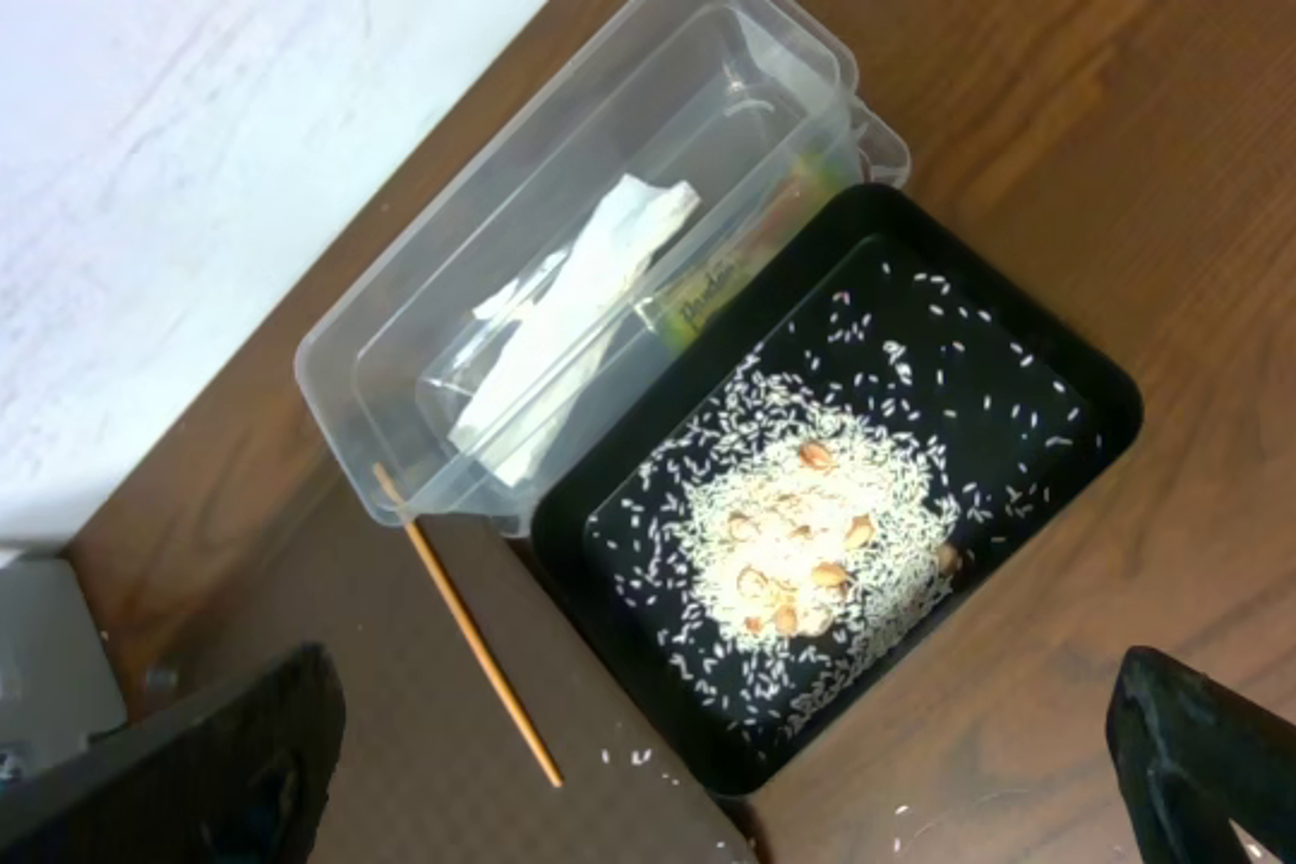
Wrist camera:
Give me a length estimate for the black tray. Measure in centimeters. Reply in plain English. 28.8 centimetres end to end.
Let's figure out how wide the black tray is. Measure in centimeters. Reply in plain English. 19.1 centimetres, roughly.
